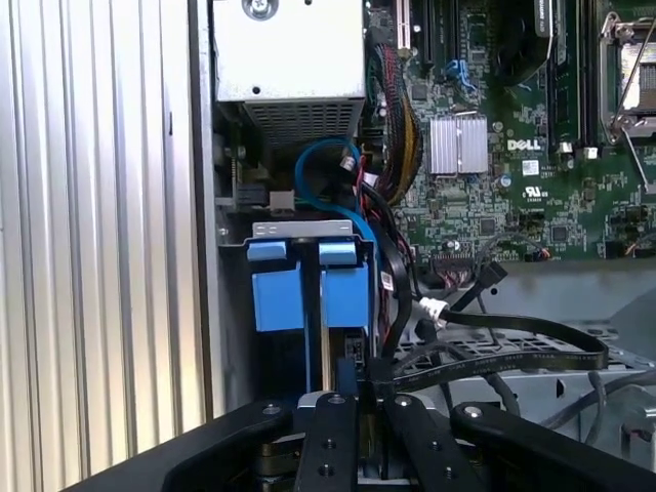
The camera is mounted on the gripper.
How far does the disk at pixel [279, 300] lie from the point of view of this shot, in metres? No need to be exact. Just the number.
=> 0.18
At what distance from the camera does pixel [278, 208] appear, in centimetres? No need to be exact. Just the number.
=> 23
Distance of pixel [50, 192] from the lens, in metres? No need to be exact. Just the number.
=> 0.33
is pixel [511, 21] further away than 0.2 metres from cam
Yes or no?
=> yes
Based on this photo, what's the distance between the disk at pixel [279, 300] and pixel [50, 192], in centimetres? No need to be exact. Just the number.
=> 26
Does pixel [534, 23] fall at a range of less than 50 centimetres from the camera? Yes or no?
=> yes
